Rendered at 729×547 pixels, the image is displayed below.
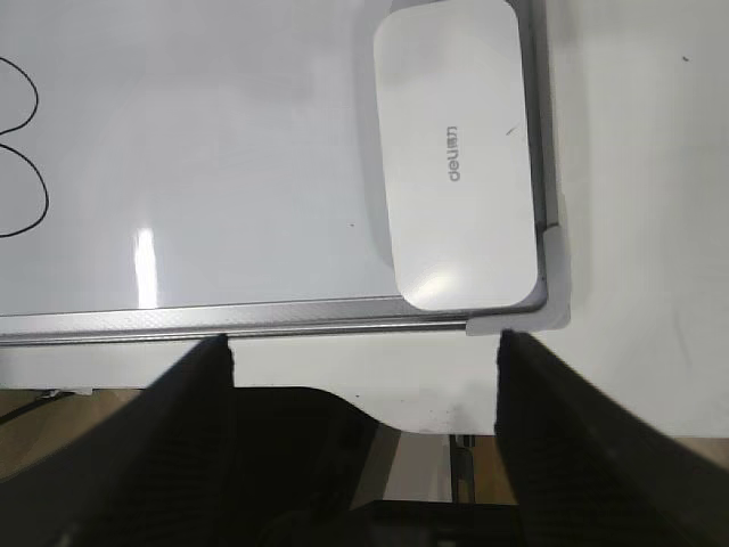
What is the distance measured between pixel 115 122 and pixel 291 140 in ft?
0.326

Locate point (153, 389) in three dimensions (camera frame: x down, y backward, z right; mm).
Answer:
(22, -93, -35)

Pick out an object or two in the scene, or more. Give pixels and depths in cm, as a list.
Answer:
- bare counter (649, 228): 26.9 cm
- eraser (458, 154): 24.3 cm
- blackboard (229, 323): 30.4 cm

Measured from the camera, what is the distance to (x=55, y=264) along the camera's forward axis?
32.0 cm

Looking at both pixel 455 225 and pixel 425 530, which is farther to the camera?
pixel 425 530

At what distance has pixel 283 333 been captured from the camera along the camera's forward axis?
301 millimetres

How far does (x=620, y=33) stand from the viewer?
0.264 metres

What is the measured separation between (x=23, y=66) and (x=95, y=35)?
1.89 inches

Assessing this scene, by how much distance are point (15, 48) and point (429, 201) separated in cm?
25.1

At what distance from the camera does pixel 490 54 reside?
0.787ft

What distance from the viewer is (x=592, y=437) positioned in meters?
0.080

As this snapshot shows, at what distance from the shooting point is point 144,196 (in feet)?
1.005

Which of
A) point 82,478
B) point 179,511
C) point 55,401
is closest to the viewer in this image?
point 82,478

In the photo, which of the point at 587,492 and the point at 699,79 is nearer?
the point at 587,492

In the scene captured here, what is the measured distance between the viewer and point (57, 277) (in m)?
0.320

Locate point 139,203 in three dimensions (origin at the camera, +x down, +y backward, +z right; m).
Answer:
(-0.027, -0.307, -0.124)

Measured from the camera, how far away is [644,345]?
0.275 meters

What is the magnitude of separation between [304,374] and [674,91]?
0.757 ft
